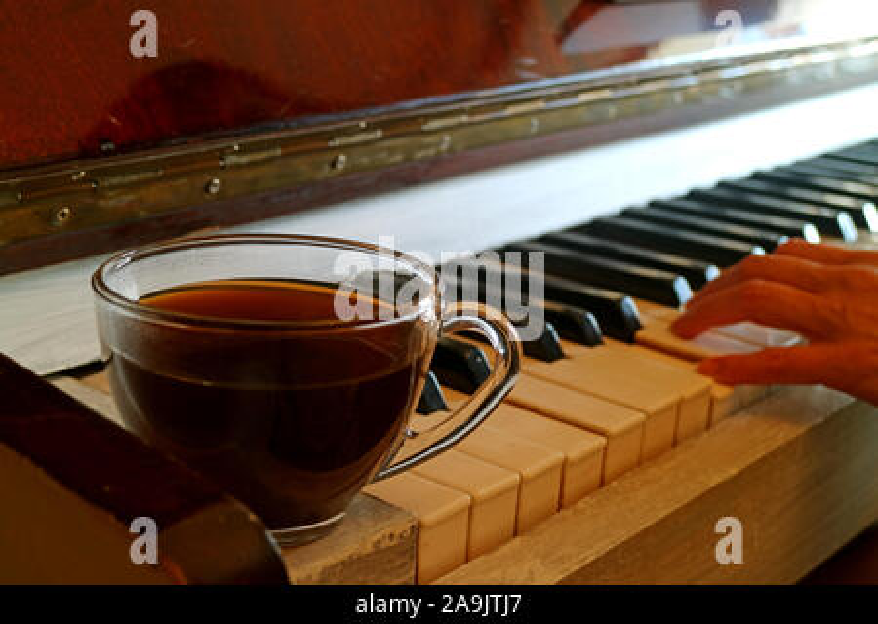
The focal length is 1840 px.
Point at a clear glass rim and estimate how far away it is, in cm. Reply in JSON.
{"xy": [256, 324], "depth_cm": 45.1}
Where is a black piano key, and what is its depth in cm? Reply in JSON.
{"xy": [580, 297], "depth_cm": 70.1}
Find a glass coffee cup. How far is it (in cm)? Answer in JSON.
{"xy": [287, 363], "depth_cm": 45.4}
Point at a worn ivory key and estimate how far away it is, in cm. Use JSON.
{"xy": [619, 389], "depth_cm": 62.3}
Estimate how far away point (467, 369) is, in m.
0.611
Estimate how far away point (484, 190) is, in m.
0.750
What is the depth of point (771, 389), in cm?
67.1
